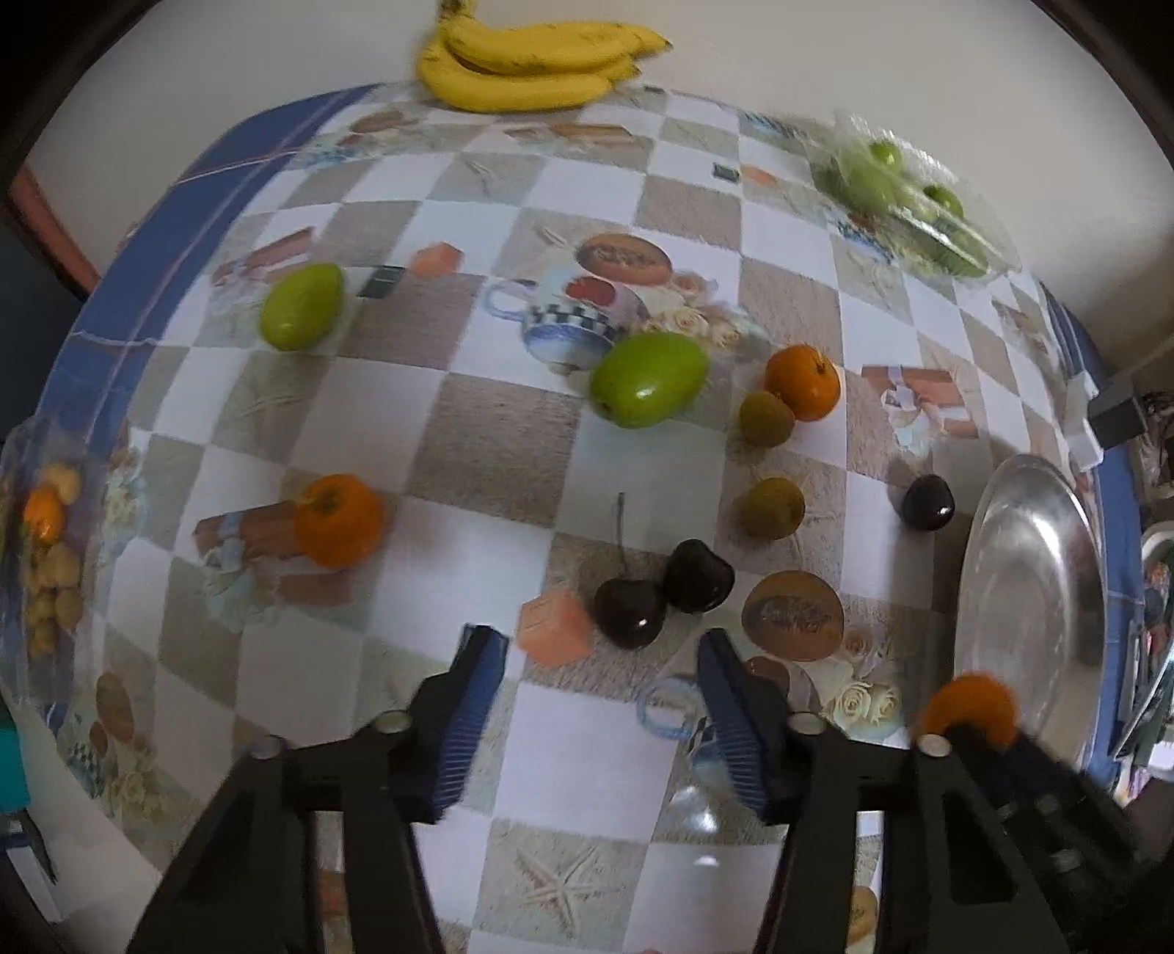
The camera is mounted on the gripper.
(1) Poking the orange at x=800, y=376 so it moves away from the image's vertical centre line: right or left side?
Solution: left
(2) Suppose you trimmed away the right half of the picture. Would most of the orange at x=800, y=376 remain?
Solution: no
